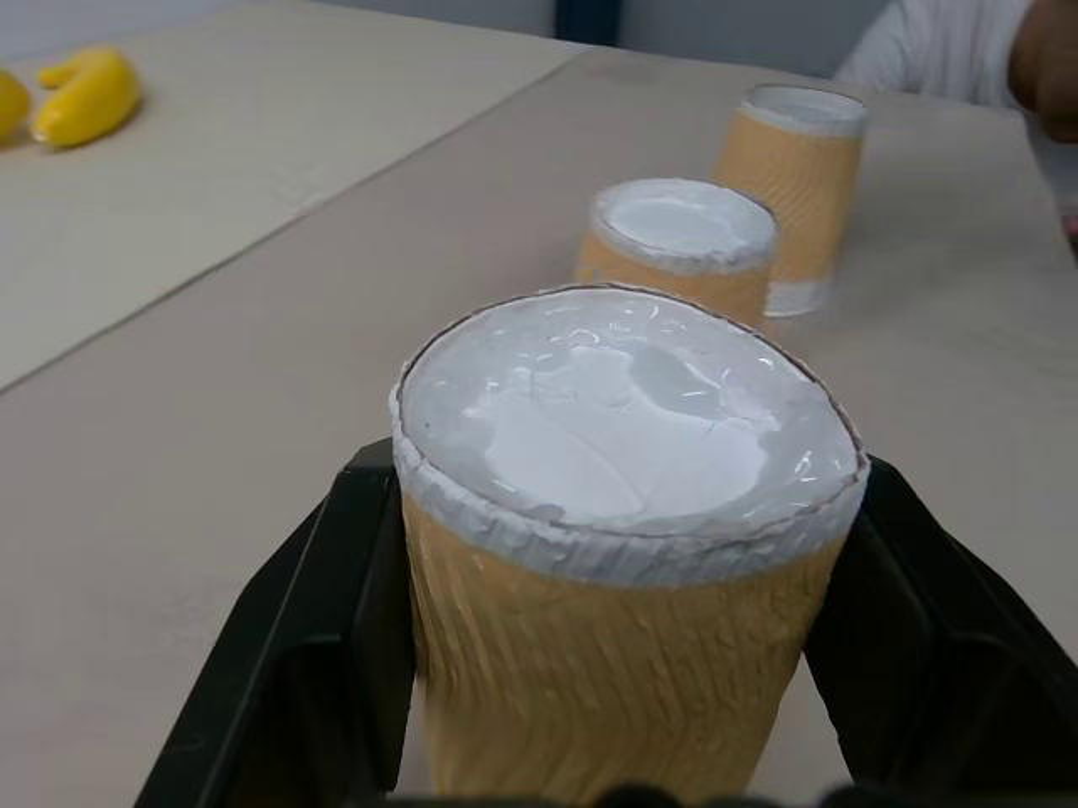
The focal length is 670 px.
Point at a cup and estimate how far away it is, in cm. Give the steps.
Position in the image: (634, 480)
Endpoints: (412, 564), (850, 525)
Span in pixels = √((850 - 412)² + (564 - 525)²) = 440 px
Real span ≈ 4.5 cm
Depth = focal length · real span / span in pixels = 670 · 4.5 / 440 = 6.9 cm
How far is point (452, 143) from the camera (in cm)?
44.9
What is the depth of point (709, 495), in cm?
6.6
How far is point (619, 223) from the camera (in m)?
0.18
